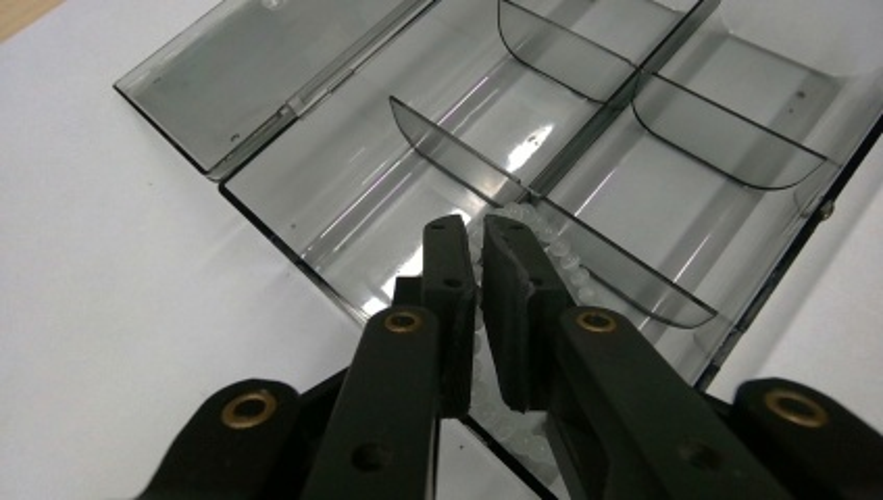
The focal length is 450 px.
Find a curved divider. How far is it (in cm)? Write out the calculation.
Pixel: (740, 148)
Opposite edges: (634, 97), (802, 179)
Size in the image = √((802 − 634)² + (179 − 97)²) = 187 px
Physical size ≈ 5.7 cm
Distance = focal length × physical size / size in the image = 450 × 5.7 / 187 = 13.7 cm
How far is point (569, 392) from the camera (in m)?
0.07
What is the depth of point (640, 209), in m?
0.15
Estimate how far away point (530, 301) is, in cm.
8.0
